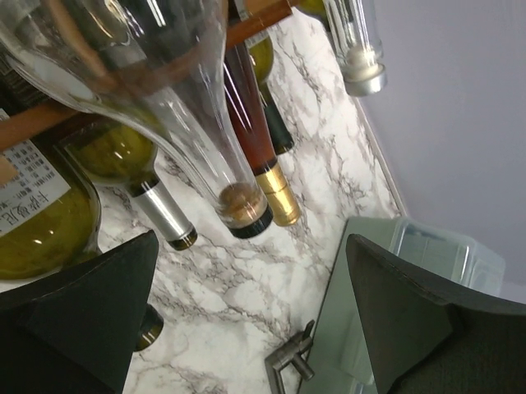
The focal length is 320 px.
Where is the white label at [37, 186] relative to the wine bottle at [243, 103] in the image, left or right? left
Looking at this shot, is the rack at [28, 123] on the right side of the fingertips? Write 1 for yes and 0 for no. 0
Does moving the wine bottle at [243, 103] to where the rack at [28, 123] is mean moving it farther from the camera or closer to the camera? closer
